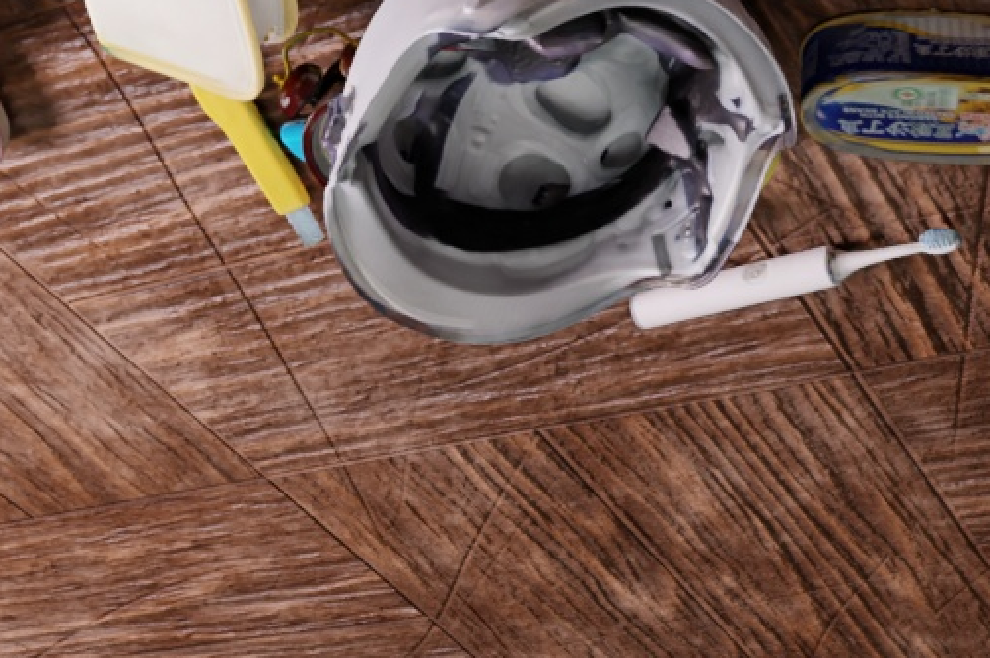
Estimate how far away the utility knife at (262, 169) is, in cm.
112.5
